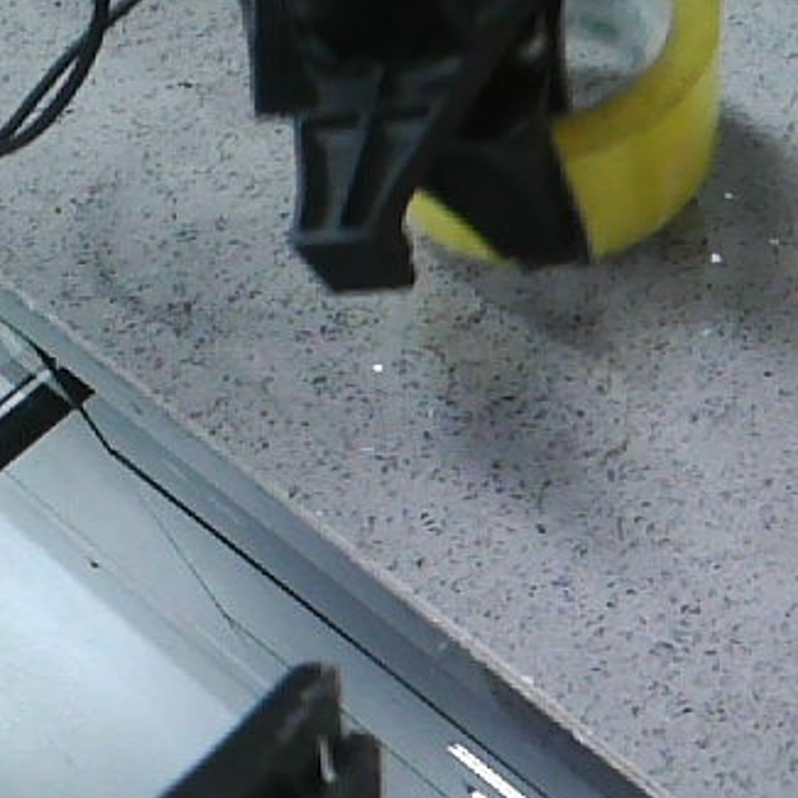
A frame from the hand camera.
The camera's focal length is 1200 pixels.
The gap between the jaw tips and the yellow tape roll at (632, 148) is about 0.238 m.
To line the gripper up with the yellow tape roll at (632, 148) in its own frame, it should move 0.010 m right and 0.023 m up.
